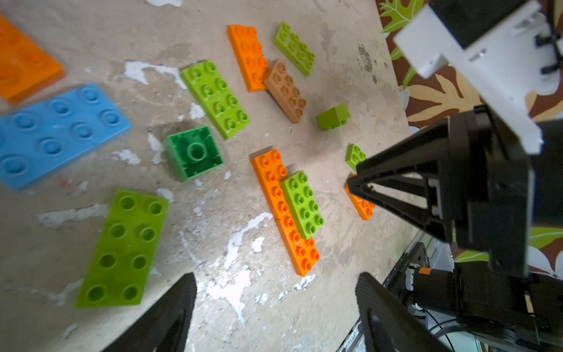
Q1. How far apart are the fingertips and the lime brick at [127, 243]?
A. 21 millimeters B. 46 millimeters C. 99 millimeters
A1. C

Q2. How far ahead of the fingertips is the blue brick at [57, 130], measured along the gripper's pointing direction?
A. 102 millimeters B. 48 millimeters C. 11 millimeters D. 23 millimeters
A2. B

Q3. L/R offset to the blue brick at [57, 130] from the tips?
A. right by 126 millimeters B. left by 126 millimeters
A3. B

Q4. In the picture from the camera on the wrist, what's the up/down difference between the blue brick at [57, 130] and the gripper's direction line?
A. up by 58 millimeters B. down by 58 millimeters
A4. A

